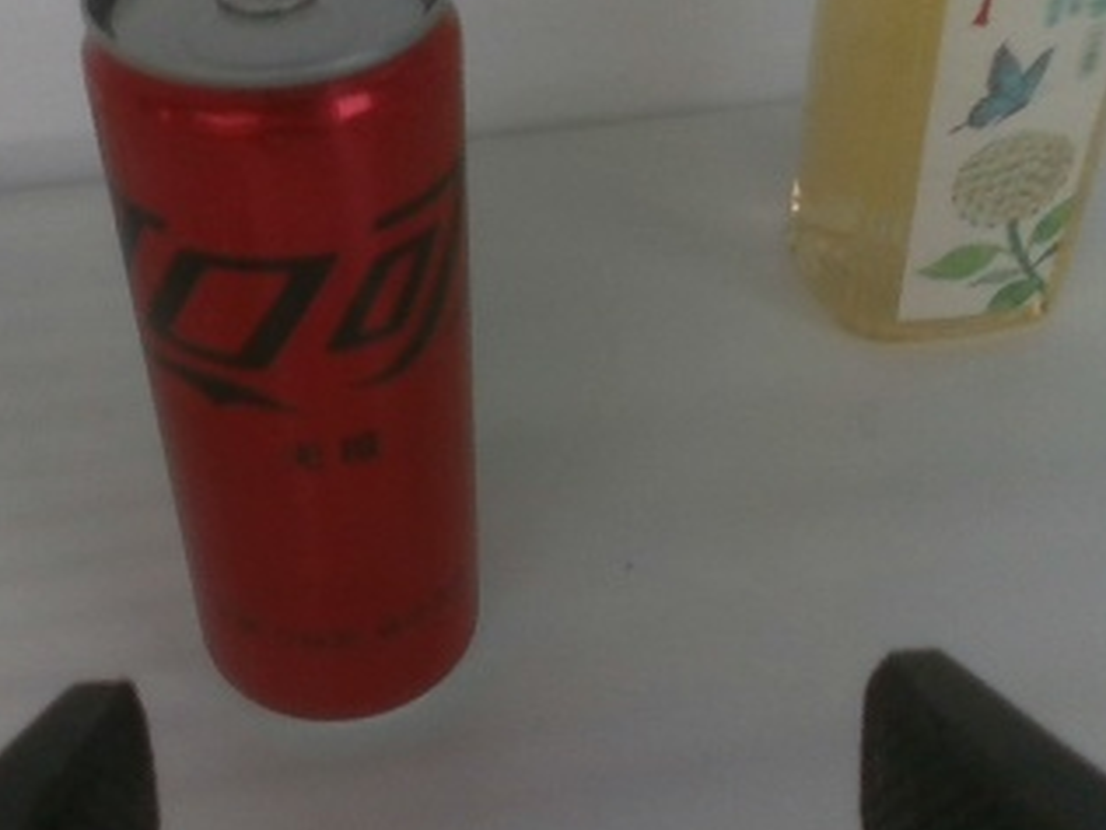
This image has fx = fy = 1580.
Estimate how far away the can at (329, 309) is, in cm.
24.4
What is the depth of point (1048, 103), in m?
0.340
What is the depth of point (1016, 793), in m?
0.094
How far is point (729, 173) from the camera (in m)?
0.449
